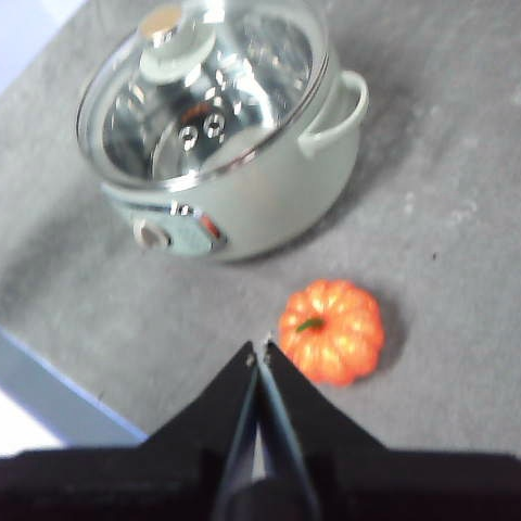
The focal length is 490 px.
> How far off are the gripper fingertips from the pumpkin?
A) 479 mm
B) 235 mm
B
